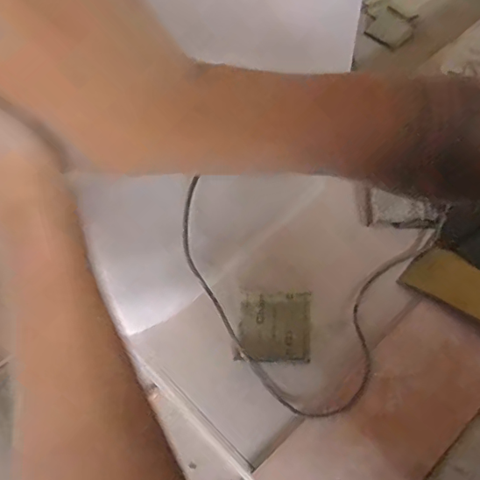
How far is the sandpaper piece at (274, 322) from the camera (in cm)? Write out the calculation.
Endpoints: (237, 327), (311, 327)
Physical span ≈ 11.3 cm
Span in the image = 311 - 237 = 74 px
Focal length ≈ 490 px
Depth = focal length · physical span / span in the image = 490 · 11.3 / 74 = 74.8 cm
